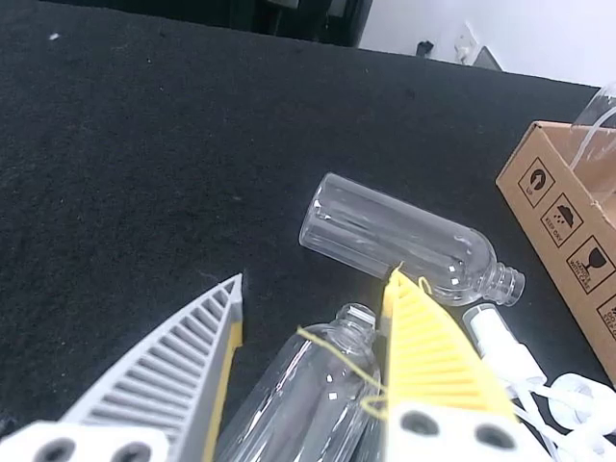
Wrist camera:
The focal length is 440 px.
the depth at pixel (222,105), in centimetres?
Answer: 33.7
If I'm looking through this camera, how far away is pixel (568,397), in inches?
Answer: 7.7
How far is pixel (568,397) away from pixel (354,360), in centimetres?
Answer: 10.2
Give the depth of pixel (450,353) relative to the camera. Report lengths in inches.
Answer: 4.1
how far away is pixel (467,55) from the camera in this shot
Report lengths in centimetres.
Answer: 148.3
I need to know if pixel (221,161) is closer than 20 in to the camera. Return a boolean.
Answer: True
